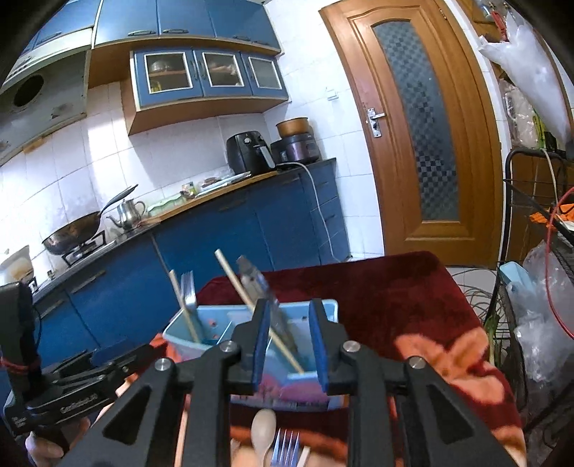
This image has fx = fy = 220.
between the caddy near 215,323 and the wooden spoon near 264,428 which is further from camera caddy
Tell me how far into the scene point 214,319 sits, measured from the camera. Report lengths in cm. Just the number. 25.3
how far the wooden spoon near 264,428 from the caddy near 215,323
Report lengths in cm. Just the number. 14.1
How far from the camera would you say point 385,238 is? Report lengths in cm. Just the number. 138.2
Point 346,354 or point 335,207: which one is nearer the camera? point 346,354
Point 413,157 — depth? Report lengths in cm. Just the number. 103.1
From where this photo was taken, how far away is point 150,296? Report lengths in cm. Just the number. 65.3
